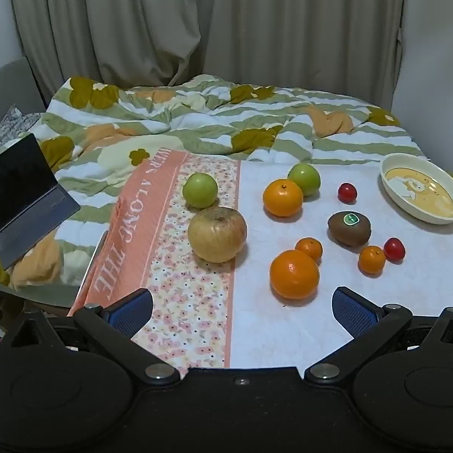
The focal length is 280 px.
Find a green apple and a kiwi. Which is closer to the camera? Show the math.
Green apple: pixel (199, 191), depth ≈ 40.4 cm
Kiwi: pixel (349, 227), depth ≈ 36.0 cm
Depths: 36.0 < 40.4
Closer to the camera: kiwi
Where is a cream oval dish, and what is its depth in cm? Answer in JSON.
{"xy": [416, 184], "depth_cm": 48.9}
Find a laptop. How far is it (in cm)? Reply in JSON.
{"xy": [16, 195], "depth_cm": 67.0}
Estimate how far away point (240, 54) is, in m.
1.335
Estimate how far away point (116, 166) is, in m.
0.790
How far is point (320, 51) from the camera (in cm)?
128.8
